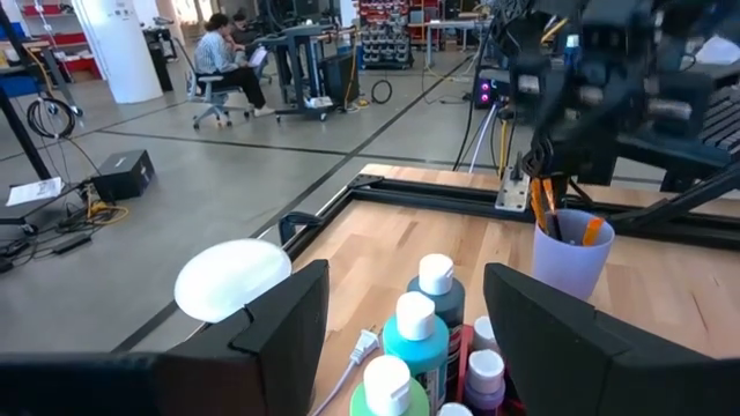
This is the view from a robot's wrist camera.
If I'm the end effector, what's the offset to the teal bottle located at (413,339) from my fingertips? Measure in inches. Format: JSON Count right and down and forward as positive.
=> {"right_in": 0.7, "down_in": 4.7, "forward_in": 4.7}
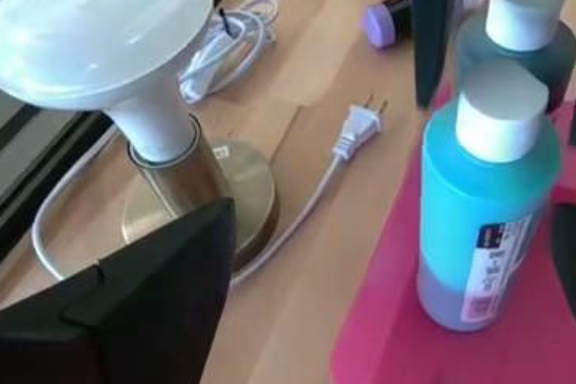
If I'm the end effector, what's the offset to the darker bottle located at (520,47) from my fingertips? Measure in inches. Format: JSON Count right and down and forward as positive.
=> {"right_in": 2.3, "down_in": -0.7, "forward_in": 4.1}
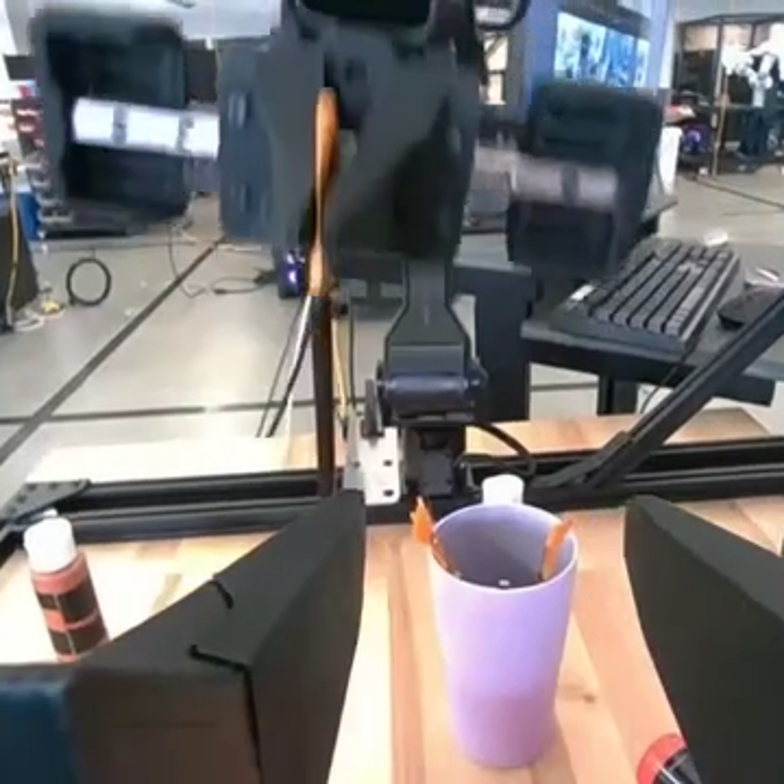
If I'm the end effector, what's the offset to the purple cup located at (501,621) from my fingertips? Measure in inches. Format: JSON Use signs: + is right and down and forward.
=> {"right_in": 0.9, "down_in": 6.5, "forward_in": 7.5}
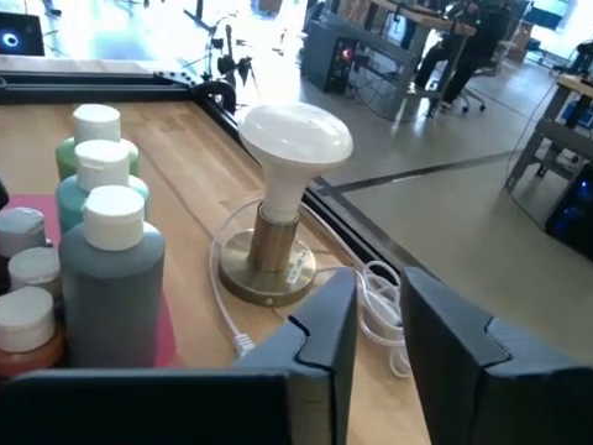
If I'm the end effector, what's the offset to the green bottle located at (96,121) from my fingertips? Measure in inches. Format: JSON Count right and down and forward as positive.
=> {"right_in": -6.6, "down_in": -1.0, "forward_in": 6.3}
